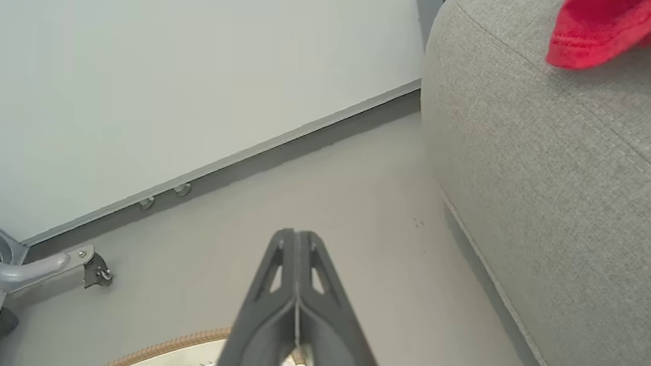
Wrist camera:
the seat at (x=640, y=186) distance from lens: 20.8 centimetres
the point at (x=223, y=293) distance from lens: 63.8 centimetres
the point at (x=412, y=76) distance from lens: 74.2 centimetres
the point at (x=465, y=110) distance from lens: 34.5 centimetres
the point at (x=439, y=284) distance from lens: 54.1 centimetres
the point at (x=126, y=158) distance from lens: 72.7 centimetres
